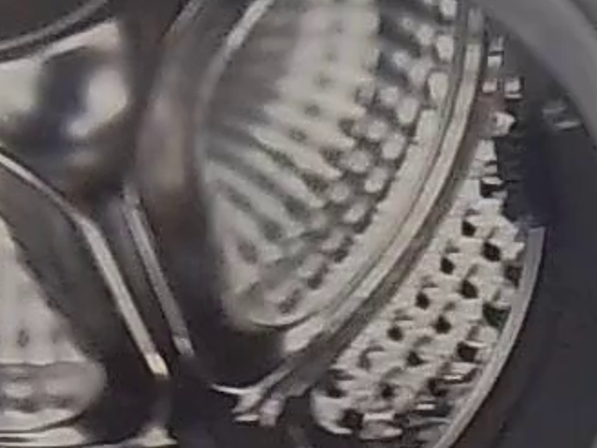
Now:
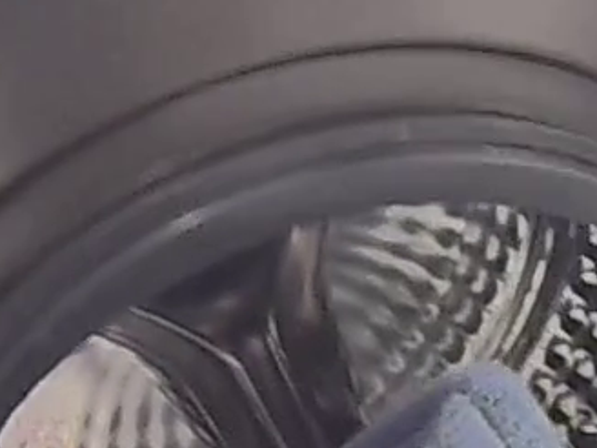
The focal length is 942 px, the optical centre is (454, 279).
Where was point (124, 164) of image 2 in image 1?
out of view
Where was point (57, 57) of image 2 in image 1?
out of view
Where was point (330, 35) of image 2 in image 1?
out of view
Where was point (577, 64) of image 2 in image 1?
out of view
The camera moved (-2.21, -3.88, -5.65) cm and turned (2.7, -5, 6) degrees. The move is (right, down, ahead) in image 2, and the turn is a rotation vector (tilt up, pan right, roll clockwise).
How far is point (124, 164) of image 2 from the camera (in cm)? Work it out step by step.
Same point in image 1: out of view, so can't triangulate
Depth ≈ 20.3 cm
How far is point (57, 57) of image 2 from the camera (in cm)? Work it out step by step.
Same point in image 1: out of view, so can't triangulate
Depth ≈ 18.8 cm
